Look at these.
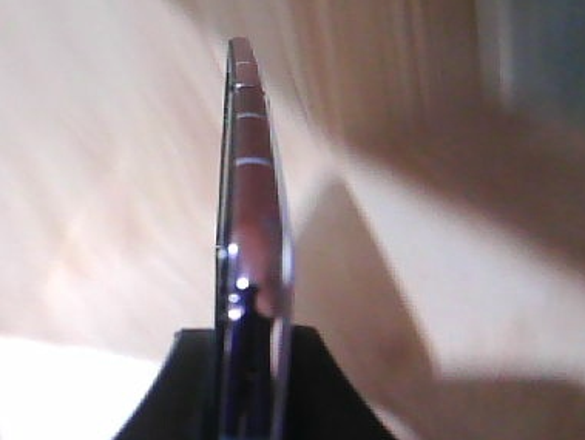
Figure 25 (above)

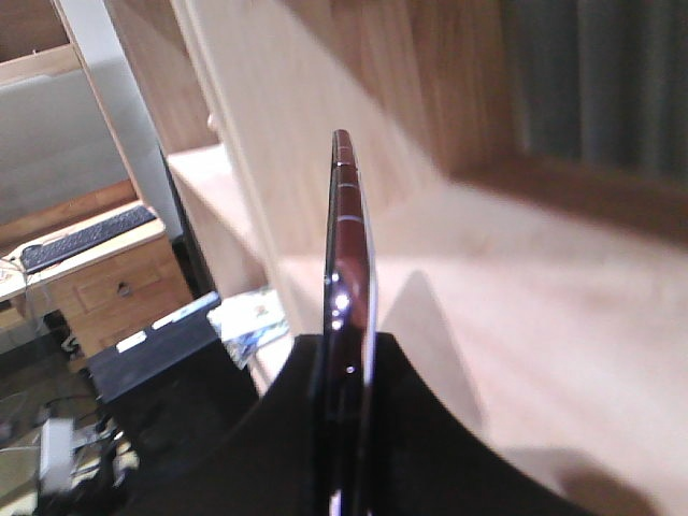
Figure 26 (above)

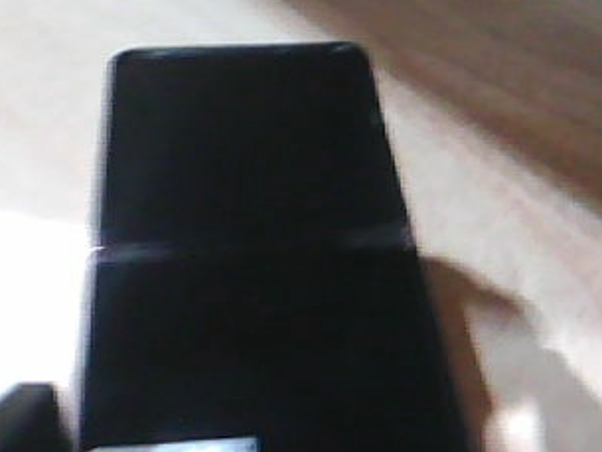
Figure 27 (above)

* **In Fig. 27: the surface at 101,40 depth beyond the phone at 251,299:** 9.2cm
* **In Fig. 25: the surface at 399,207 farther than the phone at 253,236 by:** 26.4cm
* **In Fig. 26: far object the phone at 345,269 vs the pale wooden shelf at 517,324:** the pale wooden shelf
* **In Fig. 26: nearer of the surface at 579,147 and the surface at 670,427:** the surface at 670,427
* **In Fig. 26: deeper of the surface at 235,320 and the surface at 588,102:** the surface at 235,320
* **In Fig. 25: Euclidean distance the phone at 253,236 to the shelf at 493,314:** 20.8cm
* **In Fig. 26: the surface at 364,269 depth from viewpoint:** 10.2cm
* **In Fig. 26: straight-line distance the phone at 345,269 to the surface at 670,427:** 21.8cm
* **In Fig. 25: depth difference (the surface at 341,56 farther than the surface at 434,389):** 12.8cm
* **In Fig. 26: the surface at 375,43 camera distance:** 49.1cm
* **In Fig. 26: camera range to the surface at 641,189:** 45.0cm
